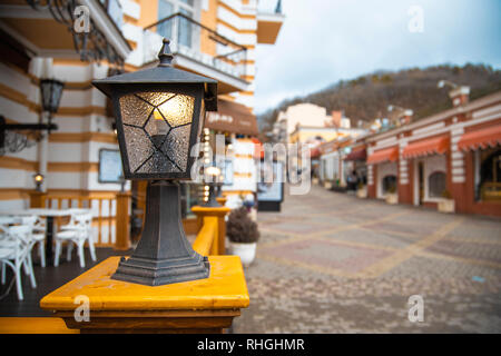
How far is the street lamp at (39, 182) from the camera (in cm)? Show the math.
Edges: (39, 172), (37, 191)
True size ≈ 35.6 cm
Size in pixels = sqrt((39 - 37)^2 + (191 - 172)^2) = 19 px
Focal length ≈ 290 px
Distance = focal length * true size / size in pixels = 290 * 35.6 / 19 = 543.4 cm
